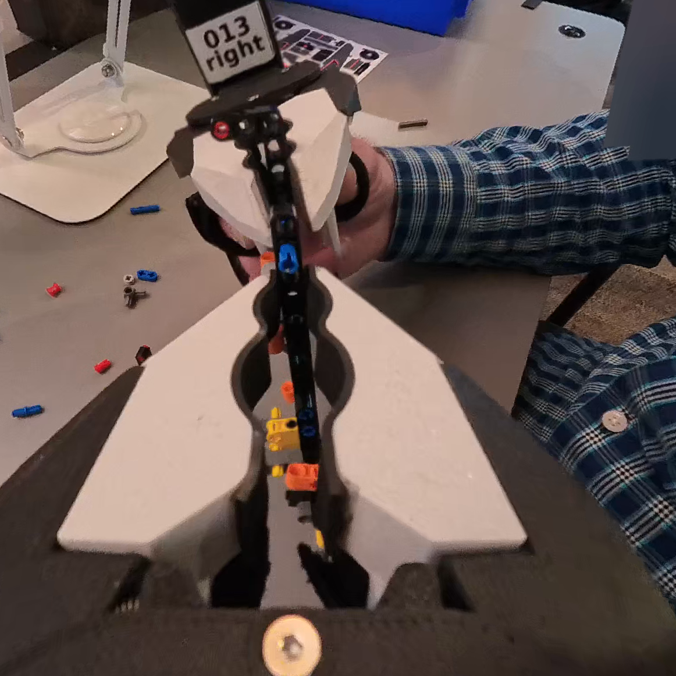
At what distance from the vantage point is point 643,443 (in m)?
0.238

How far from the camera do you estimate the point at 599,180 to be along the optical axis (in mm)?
345

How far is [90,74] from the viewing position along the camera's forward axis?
1.556ft

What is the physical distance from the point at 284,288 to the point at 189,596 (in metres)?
0.089

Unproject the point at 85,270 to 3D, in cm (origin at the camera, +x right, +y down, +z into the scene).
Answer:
(-19.7, -5.4, 34.4)

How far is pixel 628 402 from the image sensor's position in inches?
9.73

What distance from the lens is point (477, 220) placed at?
0.333 meters

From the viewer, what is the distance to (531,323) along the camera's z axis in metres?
0.371

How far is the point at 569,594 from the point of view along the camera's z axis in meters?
0.061

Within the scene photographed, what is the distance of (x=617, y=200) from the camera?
351 mm

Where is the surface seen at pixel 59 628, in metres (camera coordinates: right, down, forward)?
(-0.033, 0.033, 0.053)

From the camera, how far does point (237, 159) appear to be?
0.558 ft

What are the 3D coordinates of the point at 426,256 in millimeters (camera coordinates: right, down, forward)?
(62, -61, 348)
